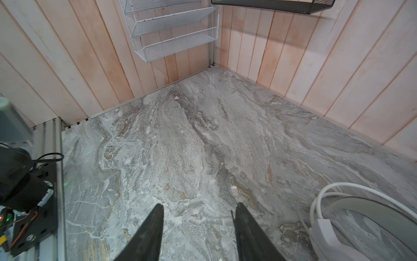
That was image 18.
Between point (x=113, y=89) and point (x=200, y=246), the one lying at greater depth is point (x=113, y=89).
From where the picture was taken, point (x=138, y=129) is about 0.48 m away.
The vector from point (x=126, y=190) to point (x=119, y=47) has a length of 0.49 m.
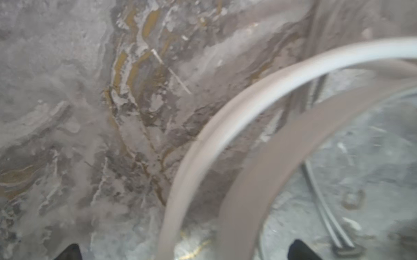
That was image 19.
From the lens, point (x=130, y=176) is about 0.11 m away.
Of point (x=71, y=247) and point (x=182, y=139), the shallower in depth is point (x=71, y=247).
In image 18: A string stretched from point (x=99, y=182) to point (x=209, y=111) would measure 0.37 m.
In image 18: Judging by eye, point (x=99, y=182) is 0.36 m from the camera.
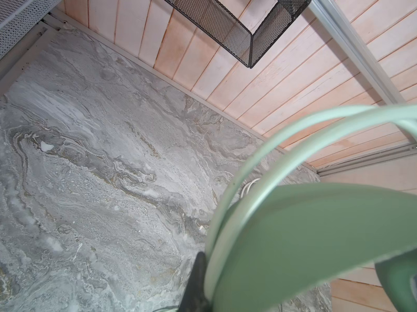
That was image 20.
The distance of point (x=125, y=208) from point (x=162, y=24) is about 0.45 m.
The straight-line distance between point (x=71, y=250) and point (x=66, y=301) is 0.08 m.
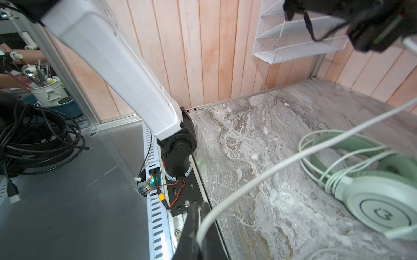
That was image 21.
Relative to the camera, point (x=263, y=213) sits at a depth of 0.29 m.
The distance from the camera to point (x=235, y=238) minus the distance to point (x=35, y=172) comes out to -0.12 m.
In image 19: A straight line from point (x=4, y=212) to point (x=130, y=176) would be 0.06 m long.
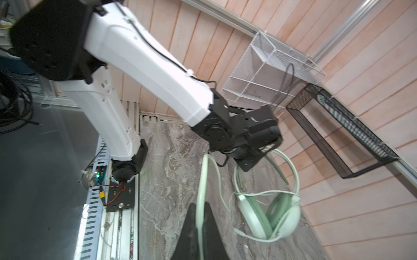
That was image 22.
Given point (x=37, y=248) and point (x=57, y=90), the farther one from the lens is point (x=57, y=90).
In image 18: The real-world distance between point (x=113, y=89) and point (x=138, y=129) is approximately 0.27 m.
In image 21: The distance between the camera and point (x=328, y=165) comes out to 0.35 m.
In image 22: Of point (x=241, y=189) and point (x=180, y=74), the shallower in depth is point (x=180, y=74).
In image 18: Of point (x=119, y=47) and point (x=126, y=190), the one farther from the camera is point (x=119, y=47).
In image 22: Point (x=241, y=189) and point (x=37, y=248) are 0.61 m apart.
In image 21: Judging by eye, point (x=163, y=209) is 0.31 m from the camera.
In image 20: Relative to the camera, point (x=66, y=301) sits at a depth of 0.31 m.
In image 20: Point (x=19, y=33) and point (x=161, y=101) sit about 0.30 m from each other.
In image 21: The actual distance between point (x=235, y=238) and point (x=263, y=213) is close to 0.07 m.
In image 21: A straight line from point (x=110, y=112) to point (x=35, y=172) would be 0.26 m long.
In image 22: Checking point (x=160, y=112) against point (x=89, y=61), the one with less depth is point (x=89, y=61).
